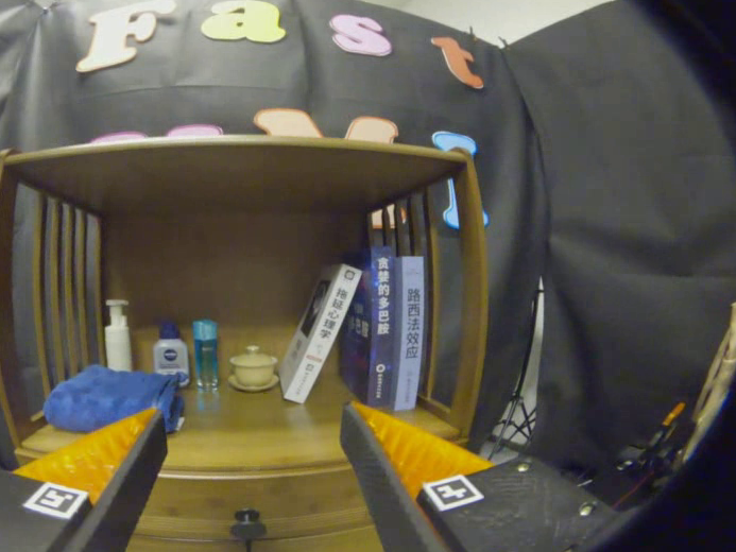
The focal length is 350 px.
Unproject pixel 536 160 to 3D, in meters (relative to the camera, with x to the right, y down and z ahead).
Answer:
(0.636, -0.444, 1.066)

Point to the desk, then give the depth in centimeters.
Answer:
(257, 435), 37.4 centimeters

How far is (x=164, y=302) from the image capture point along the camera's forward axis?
0.560 metres

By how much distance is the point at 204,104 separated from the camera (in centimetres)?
64.0

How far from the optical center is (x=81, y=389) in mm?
296

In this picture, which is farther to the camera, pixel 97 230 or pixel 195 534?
pixel 97 230

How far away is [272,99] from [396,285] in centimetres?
59.1

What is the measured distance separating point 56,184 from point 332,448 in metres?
0.513

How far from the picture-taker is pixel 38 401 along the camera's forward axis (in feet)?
1.437

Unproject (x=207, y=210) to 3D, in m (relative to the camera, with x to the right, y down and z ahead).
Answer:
(-0.287, -0.141, 0.577)

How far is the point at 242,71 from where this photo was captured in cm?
68.1

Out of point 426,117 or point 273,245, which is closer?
point 273,245

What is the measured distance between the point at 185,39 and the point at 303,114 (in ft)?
1.388

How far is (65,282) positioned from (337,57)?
91.7 cm

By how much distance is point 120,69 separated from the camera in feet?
1.798

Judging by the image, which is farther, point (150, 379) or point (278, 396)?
point (278, 396)

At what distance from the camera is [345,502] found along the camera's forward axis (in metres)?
0.316

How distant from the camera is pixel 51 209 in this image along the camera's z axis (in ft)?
1.070
